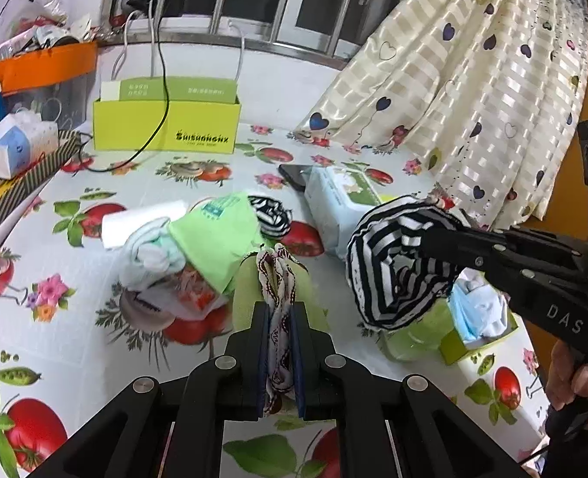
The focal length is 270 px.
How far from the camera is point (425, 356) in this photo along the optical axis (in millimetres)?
239

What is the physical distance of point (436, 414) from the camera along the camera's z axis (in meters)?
0.05

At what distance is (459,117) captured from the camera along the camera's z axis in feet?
1.94

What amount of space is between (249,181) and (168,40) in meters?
0.42

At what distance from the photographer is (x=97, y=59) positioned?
394 mm

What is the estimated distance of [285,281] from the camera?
140 millimetres

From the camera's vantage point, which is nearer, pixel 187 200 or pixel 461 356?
pixel 461 356

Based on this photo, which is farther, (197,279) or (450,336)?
(450,336)

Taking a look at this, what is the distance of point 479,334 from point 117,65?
2.774 ft

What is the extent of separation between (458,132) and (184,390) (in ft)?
2.66

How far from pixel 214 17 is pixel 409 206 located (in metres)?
0.61

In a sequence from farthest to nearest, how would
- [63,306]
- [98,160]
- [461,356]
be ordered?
[98,160] > [461,356] > [63,306]

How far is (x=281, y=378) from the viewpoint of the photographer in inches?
3.91

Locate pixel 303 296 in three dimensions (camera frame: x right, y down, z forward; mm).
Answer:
(5, 30, 139)

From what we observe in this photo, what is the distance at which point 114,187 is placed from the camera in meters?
0.30

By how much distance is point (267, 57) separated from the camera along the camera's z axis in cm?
50.4

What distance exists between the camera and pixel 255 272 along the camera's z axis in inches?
5.97

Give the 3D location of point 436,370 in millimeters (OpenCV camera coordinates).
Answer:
(153, 137, 227)

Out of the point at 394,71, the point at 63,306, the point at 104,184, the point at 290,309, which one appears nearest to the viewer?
the point at 290,309

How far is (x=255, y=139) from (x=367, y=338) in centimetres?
46.7

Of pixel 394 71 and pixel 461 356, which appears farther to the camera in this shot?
pixel 394 71

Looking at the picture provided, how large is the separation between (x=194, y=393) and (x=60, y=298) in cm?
21.7

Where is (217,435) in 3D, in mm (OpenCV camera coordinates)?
(-18, 49, 50)
